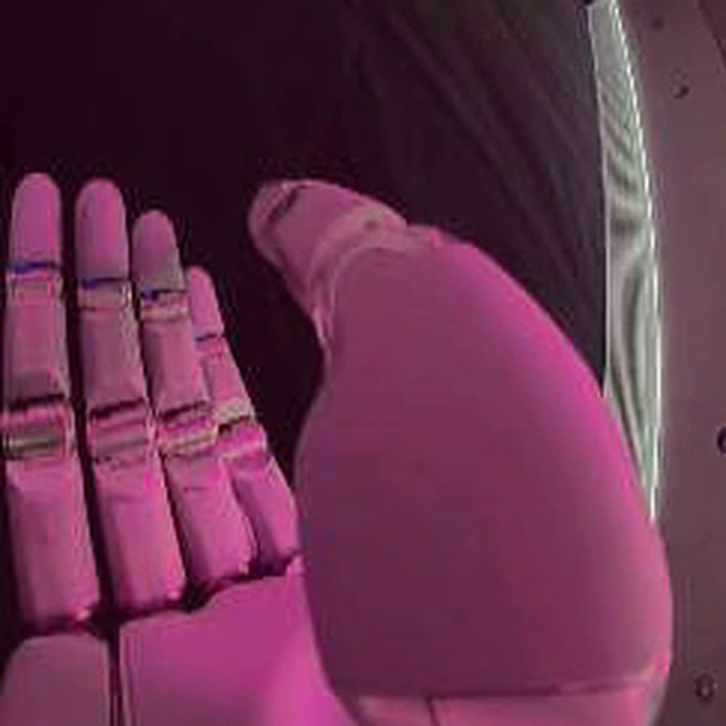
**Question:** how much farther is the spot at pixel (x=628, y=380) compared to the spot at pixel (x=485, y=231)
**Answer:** 0.5 meters

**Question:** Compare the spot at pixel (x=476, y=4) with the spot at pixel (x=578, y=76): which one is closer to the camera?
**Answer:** The spot at pixel (x=476, y=4)

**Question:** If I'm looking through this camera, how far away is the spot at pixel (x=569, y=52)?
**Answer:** 1.7 meters

